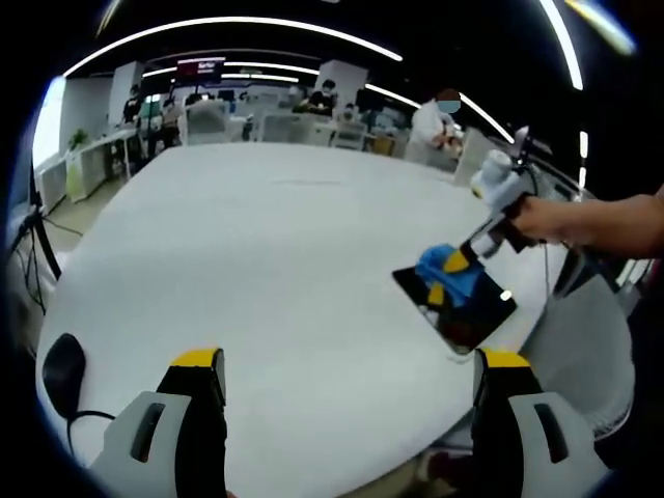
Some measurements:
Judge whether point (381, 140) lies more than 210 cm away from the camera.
Yes
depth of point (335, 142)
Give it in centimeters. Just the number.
305
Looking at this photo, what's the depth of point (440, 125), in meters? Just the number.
1.46
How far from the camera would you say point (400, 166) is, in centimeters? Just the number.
116
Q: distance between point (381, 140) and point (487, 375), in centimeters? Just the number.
452
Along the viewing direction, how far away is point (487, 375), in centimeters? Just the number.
7
